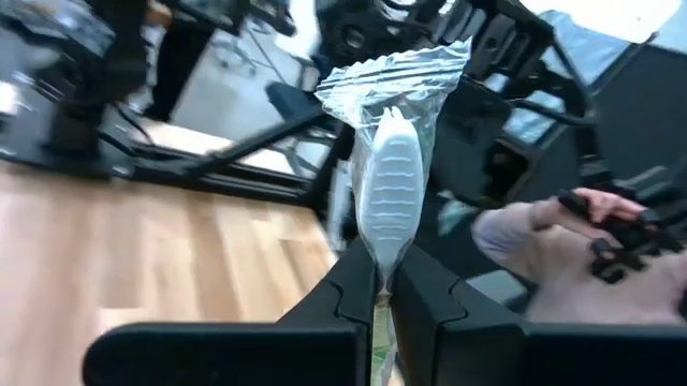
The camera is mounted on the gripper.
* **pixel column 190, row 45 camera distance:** 61.9 inches.
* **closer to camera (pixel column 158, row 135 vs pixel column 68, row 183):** Pixel column 68, row 183.
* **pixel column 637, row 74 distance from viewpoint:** 68.8 inches.
